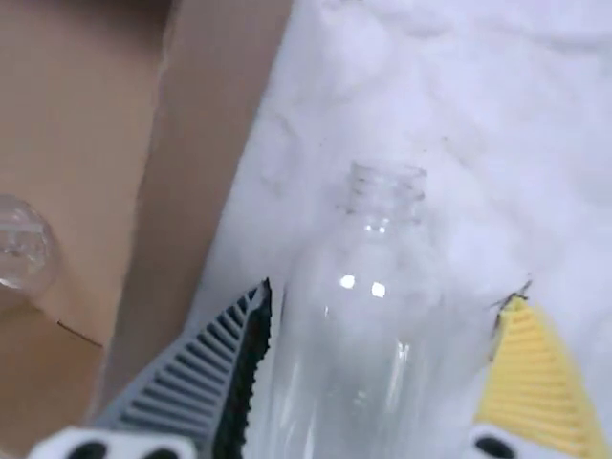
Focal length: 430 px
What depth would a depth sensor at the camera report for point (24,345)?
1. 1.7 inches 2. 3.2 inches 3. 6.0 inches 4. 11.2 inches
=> 3
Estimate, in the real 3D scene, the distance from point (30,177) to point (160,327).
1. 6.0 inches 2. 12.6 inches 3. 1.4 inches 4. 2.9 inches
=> 4
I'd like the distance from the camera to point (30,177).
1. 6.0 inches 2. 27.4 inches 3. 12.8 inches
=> 1
